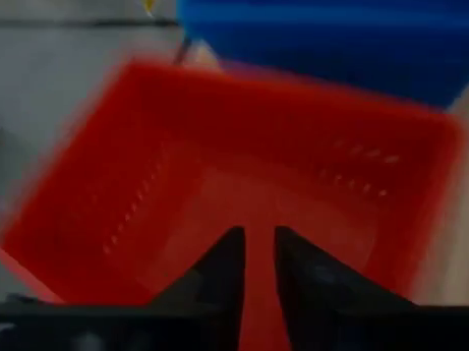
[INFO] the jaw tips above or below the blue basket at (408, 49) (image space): below
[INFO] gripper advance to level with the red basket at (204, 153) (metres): 0.10
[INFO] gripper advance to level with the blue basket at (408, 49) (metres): 0.04
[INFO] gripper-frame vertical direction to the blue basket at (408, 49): up
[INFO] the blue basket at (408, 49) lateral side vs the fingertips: right
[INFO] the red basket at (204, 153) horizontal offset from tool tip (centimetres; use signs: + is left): 3
